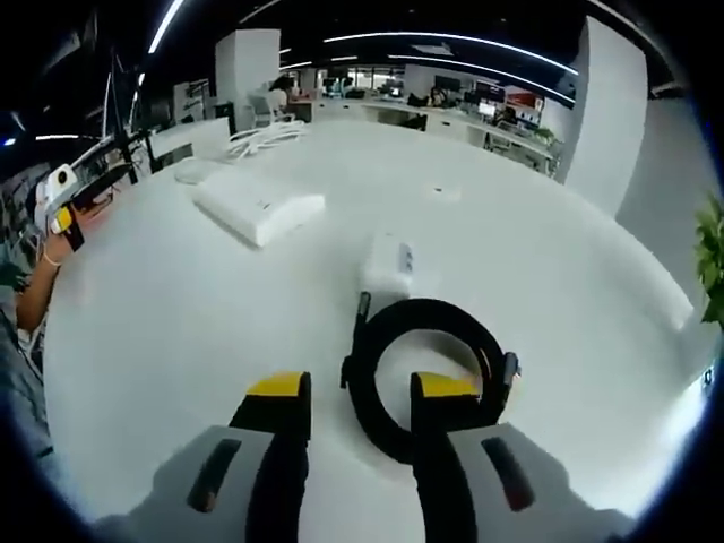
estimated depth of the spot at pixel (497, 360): 4.6 in.
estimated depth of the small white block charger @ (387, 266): 6.0 in.
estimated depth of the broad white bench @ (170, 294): 6.8 in.
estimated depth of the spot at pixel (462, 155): 22.2 in.
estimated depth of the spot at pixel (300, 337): 6.3 in.
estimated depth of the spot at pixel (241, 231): 9.1 in.
